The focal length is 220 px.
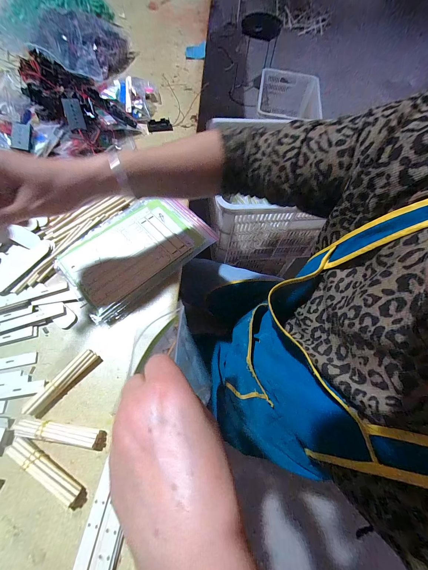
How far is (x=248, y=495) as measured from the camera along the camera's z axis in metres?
0.86

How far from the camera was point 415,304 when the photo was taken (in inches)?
6.20

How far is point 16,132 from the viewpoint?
1.461 ft

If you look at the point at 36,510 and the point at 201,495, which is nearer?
the point at 201,495

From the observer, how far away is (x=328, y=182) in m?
0.25

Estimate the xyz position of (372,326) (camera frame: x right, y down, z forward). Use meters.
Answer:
(0.134, 0.035, 0.185)

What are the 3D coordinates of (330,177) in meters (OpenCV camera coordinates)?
(0.130, -0.121, 0.246)

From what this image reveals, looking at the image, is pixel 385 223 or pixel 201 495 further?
pixel 385 223

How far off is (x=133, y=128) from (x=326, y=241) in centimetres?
54.0

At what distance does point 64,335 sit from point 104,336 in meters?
0.06

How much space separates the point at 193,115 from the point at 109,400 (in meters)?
0.71

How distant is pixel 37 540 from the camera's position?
0.802ft

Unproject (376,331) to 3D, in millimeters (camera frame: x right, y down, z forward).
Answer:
(133, 38, 180)

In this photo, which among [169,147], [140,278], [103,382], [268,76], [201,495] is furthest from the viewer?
[268,76]

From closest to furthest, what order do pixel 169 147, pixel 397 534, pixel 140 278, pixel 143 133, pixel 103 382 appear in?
pixel 397 534 → pixel 169 147 → pixel 103 382 → pixel 140 278 → pixel 143 133

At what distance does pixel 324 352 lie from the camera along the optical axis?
25.5cm

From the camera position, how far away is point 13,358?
321 mm

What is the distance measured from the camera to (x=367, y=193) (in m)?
0.22

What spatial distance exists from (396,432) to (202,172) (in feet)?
1.10

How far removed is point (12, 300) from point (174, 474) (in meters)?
0.39

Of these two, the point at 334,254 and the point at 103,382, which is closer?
the point at 334,254

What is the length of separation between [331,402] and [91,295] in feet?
1.14

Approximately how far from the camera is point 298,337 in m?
0.30
